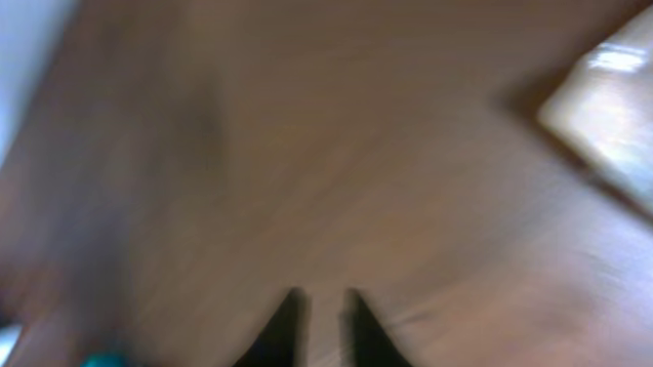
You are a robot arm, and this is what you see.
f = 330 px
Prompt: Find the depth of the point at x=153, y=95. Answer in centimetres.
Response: Roughly 28.6 cm.

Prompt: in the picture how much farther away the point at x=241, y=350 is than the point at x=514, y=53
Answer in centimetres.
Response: Roughly 9.9 cm.

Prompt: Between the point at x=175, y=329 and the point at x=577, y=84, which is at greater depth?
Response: The point at x=175, y=329.

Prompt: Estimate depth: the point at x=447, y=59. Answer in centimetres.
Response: Roughly 22.2 cm.

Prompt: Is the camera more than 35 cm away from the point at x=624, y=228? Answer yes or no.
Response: No.

